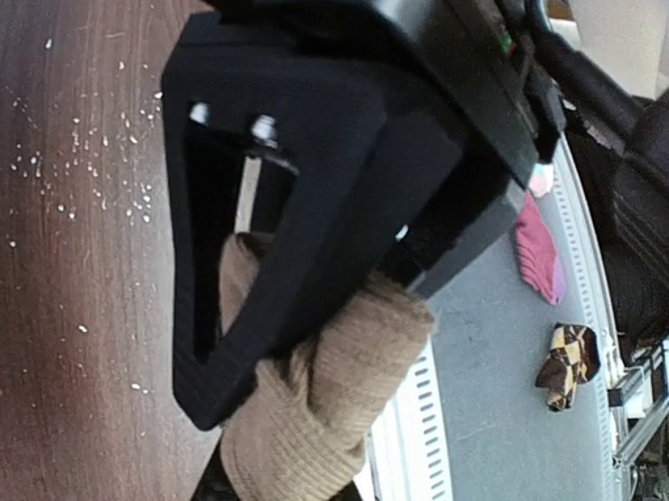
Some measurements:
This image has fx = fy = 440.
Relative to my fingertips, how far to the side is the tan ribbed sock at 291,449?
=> Right by 0.2 centimeters
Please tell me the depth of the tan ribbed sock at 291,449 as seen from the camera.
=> 6.6 centimeters
